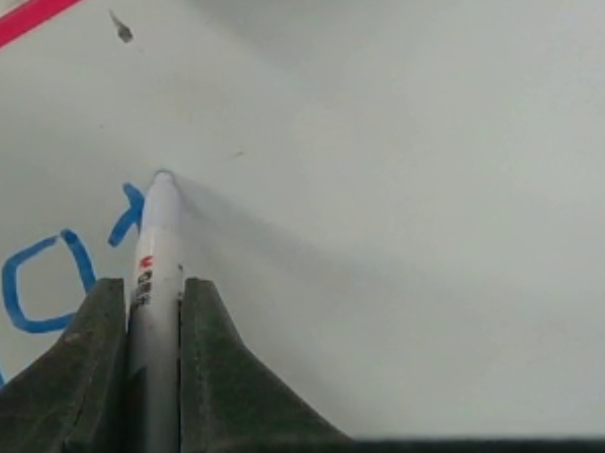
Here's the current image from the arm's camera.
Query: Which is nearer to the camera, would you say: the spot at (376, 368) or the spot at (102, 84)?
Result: The spot at (102, 84).
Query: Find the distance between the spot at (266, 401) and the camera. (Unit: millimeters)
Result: About 90 millimeters.
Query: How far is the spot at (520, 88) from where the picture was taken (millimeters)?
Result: About 196 millimeters.
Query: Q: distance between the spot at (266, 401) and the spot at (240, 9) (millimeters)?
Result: About 112 millimeters.
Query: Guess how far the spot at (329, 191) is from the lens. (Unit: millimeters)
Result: About 196 millimeters.
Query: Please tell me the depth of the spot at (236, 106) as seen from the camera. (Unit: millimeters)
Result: About 186 millimeters.
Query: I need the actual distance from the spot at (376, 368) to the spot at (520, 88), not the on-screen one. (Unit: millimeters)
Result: About 79 millimeters.
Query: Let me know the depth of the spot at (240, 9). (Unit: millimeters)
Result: About 178 millimeters.
